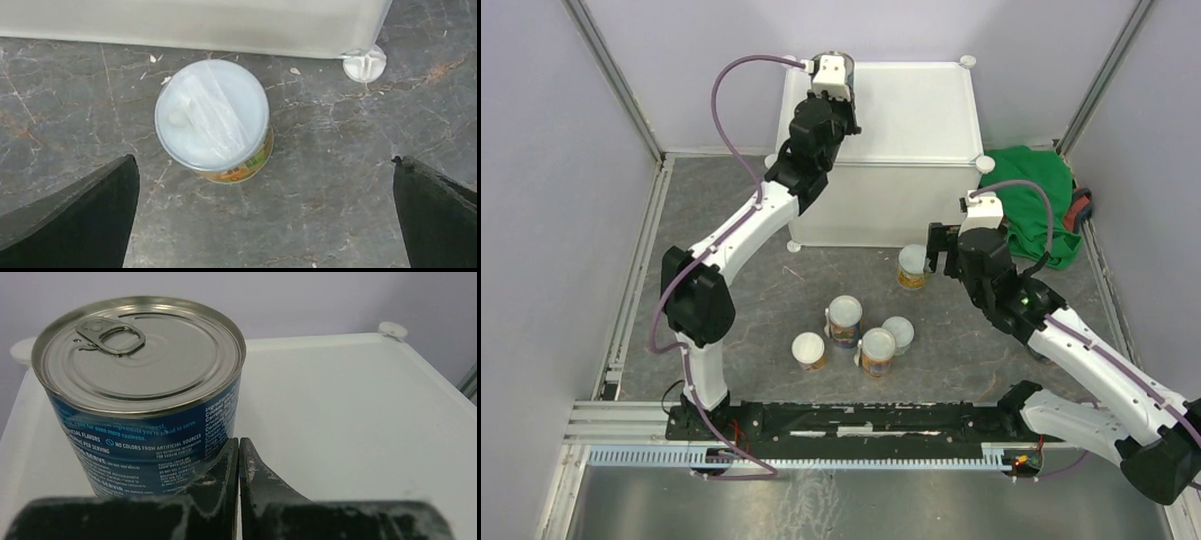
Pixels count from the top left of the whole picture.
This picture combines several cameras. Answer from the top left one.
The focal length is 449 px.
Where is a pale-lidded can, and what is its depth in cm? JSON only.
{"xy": [212, 117], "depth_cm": 28.9}
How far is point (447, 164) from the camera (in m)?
0.358
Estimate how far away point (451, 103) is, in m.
0.370
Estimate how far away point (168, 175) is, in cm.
36.9
